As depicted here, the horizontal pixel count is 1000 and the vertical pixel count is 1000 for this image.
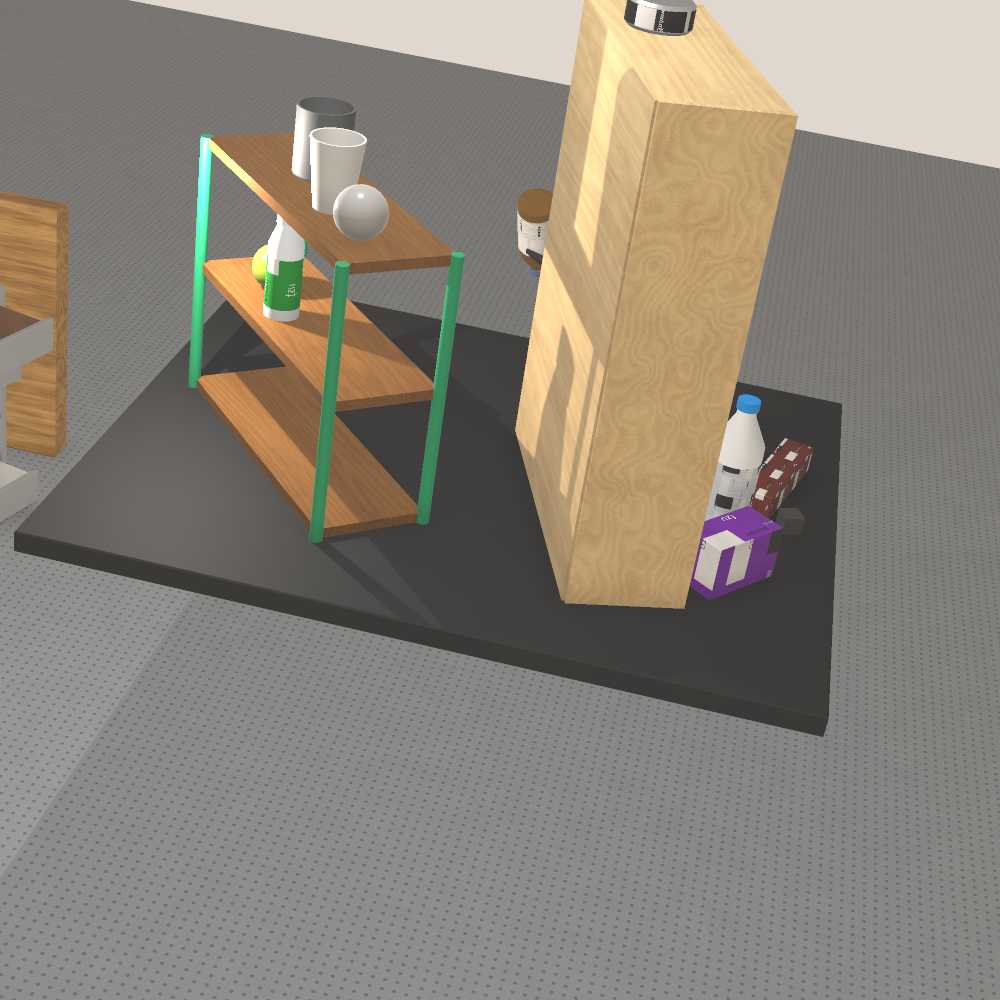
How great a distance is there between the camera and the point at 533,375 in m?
2.359

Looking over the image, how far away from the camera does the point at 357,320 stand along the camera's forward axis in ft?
7.416

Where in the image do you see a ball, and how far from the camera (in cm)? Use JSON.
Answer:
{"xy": [360, 212], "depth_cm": 197.8}

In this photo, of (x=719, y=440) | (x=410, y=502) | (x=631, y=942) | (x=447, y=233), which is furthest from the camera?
(x=447, y=233)

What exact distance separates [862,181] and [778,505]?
405.4 cm

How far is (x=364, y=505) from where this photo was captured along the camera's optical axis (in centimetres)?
220.1

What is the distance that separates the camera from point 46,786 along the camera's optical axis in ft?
9.043

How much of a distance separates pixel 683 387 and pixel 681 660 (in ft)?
1.080

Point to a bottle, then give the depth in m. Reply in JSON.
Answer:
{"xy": [283, 273], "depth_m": 2.190}

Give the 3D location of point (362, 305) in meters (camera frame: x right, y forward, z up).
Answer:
(-0.227, 2.784, 0.322)

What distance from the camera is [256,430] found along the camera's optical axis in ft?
7.664

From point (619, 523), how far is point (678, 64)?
0.542 m

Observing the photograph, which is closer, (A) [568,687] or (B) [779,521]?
(B) [779,521]

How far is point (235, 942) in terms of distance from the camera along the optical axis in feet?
8.262

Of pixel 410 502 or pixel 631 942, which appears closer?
pixel 410 502

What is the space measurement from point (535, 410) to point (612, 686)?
1.597 ft

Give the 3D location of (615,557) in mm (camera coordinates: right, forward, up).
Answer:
(142, 2066, -71)

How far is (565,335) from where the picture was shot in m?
2.161

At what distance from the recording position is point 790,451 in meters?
2.449
